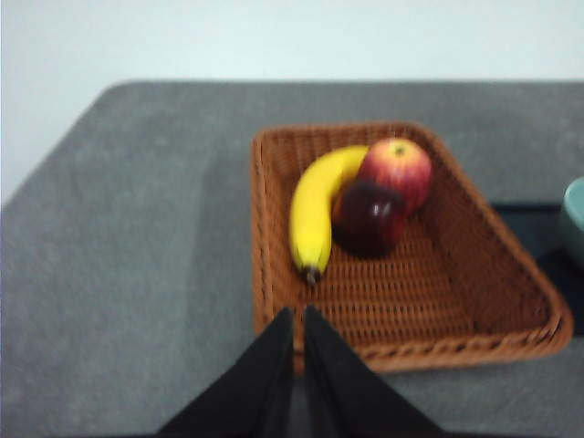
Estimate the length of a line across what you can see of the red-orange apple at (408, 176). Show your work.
Actual size ≈ 6.8 cm
Edge pixels: (370, 147), (429, 192)
Apparent size = √((429 − 370)² + (192 − 147)²) = 74 px
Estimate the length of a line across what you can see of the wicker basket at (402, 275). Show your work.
Actual size ≈ 19.4 cm
Edge pixels: (253, 252), (516, 241)
Apparent size = √((516 − 253)² + (252 − 241)²) = 263 px
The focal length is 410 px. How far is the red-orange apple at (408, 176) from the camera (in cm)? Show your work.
Depth = focal length × actual size / apparent size = 410 × 6.8 / 74 = 37.7 cm
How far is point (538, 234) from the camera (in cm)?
40.8
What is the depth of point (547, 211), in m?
0.44
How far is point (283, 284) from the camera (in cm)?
30.2
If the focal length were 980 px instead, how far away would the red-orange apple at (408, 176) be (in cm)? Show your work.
Depth = focal length × actual size / apparent size = 980 × 6.8 / 74 = 90.1 cm
